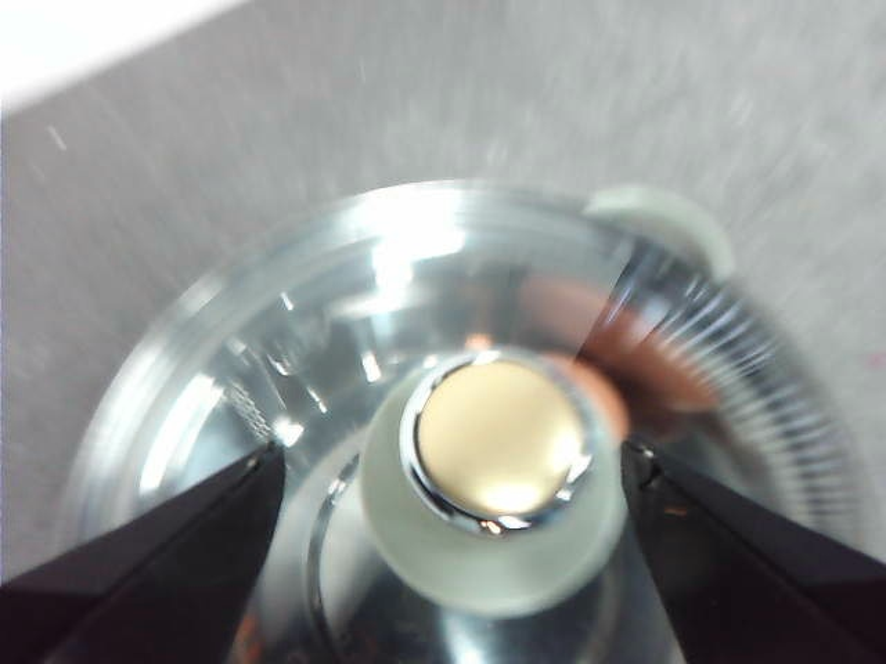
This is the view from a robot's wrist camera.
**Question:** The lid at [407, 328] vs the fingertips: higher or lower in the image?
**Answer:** In the image, the lid at [407, 328] appears higher than the fingertips.

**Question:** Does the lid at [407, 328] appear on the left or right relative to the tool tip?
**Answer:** Left, that's it.

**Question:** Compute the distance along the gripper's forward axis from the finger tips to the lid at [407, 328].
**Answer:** Something like 130 mm.

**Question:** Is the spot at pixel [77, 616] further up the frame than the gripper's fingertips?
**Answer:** No.

